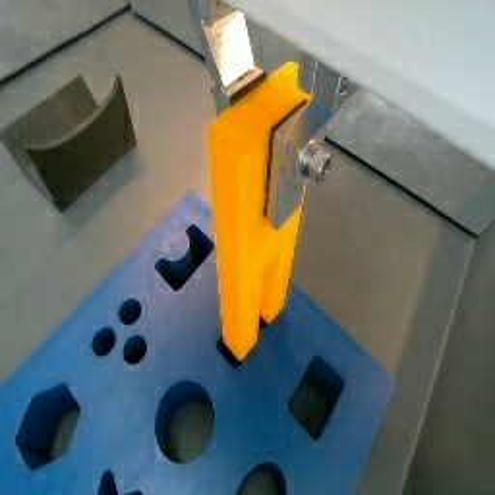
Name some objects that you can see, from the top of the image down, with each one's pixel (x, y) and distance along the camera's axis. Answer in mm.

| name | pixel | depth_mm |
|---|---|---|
| gray curved block | [66, 142] | 327 |
| blue board with holes | [138, 389] | 225 |

